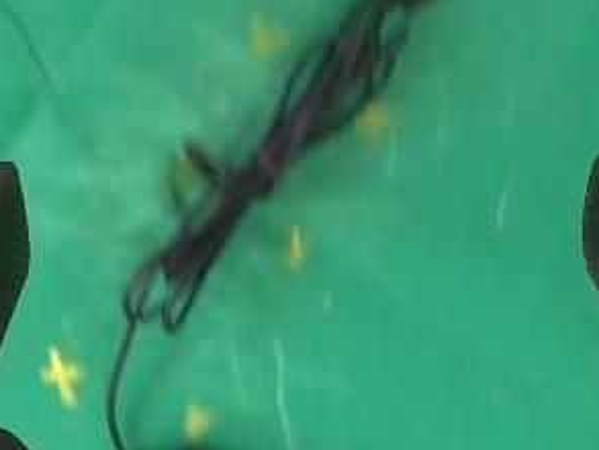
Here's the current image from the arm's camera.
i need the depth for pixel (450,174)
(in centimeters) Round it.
Around 28 centimeters.
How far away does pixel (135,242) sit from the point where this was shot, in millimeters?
The depth is 253 millimeters.
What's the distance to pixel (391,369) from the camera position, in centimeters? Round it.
Its depth is about 29 centimeters.
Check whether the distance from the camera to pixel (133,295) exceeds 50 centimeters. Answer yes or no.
No
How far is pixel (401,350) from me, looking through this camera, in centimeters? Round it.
The camera is 29 centimeters from pixel (401,350).
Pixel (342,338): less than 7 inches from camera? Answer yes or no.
No
